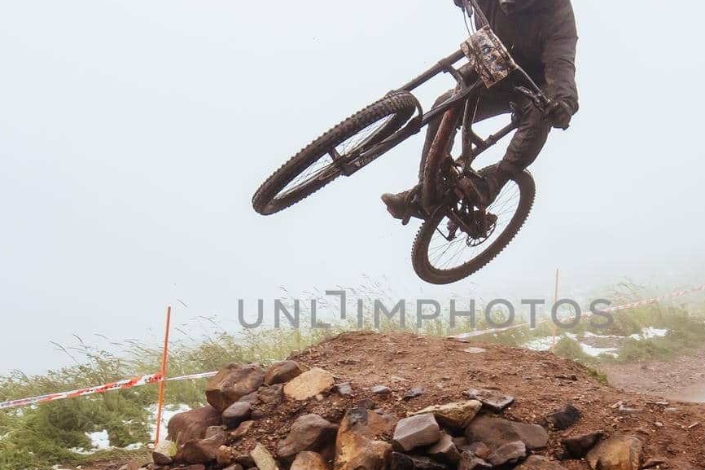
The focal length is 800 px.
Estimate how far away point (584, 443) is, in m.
6.297
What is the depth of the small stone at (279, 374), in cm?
780.1
